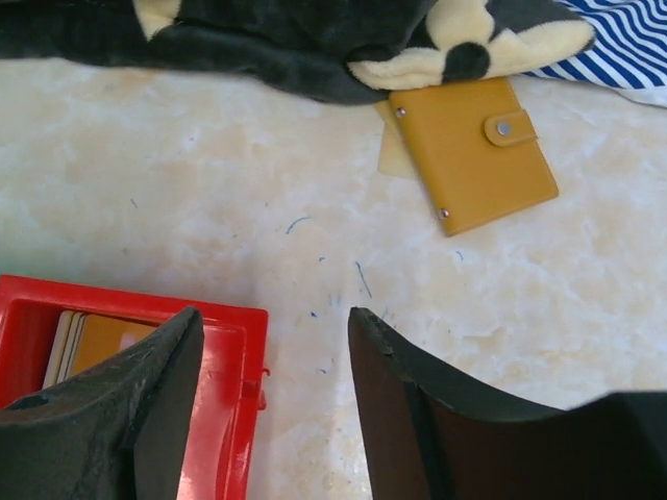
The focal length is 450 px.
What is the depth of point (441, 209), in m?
0.287
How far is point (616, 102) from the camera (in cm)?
32.4
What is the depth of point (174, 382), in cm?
11.3
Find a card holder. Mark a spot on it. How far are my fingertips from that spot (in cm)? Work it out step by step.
Where the fingertips would meet: pixel (276, 315), depth ~ 14.9 cm
Card holder: pixel (477, 151), depth ~ 28.6 cm
Ahead = object depth - fingertip depth = 28.6 - 14.9 = 13.7 cm
Right of the fingertips ~ 12.4 cm
Down from the fingertips ~ -8.5 cm
Total distance = sqrt(ahead**2 + right**2 + down**2) = sqrt(13.7**2 + 12.4**2 + (-8.5)**2) = 20.3 cm
